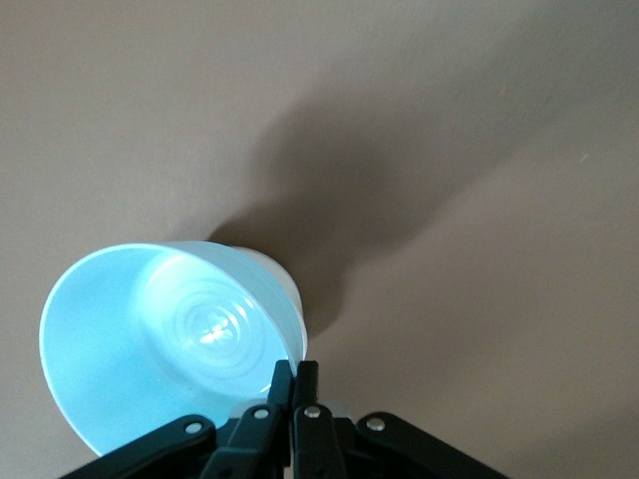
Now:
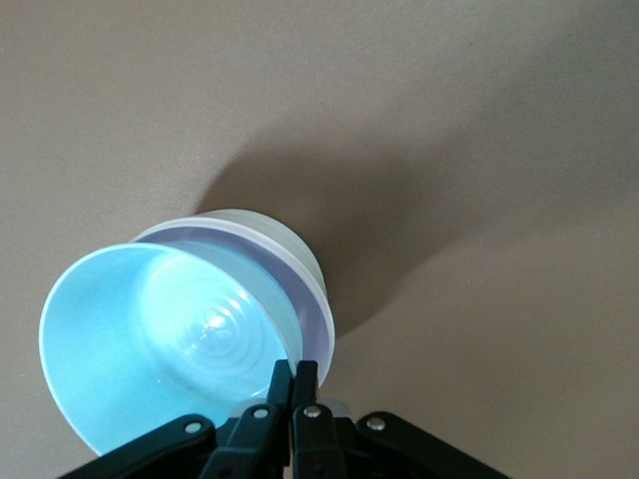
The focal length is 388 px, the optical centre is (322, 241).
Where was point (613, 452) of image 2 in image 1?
[515, 415]
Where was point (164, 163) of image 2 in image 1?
[178, 211]
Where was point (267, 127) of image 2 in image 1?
[256, 187]
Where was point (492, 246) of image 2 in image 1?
[422, 272]
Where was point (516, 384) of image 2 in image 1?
[445, 369]
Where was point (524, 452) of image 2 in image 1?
[454, 419]
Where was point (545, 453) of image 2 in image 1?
[469, 419]
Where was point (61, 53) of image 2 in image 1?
[100, 132]
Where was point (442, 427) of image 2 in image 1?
[393, 402]
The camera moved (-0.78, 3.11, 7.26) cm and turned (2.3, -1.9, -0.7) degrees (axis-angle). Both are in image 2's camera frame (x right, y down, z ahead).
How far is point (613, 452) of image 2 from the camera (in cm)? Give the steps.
In image 1: (515, 415)
Lens distortion: small
Without the rotation = (515, 415) rotated by (-2.3, 1.9, 0.7) degrees = (533, 440)
Disparity in x = 533 − 613 = -80 px
Pixels from centre = 533 − 322 = 211 px
Depth = (focal length × move right − pixels from centre × move ahead) / disparity = (388 × (-0.78) − 211 × 7.26) / (-80) = (-302.64 − 1531.86) / (-80) = -1834.5 / (-80) = 22.9 cm
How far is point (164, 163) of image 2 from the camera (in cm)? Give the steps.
In image 1: (178, 211)
Lens distortion: small
Without the rotation = (178, 211) rotated by (-2.3, 1.9, 0.7) degrees = (193, 225)
Disparity in y = 225 − 163 = 62 px
Pixels from centre = 225 − 241 = -16 px
Depth = (focal length × move down − pixels from centre × move ahead) / disparity = (388 × 3.11 − (-16) × 7.26) / 62 = (1206.68 − (-116.16)) / 62 = 1322.84 / 62 = 21.3 cm
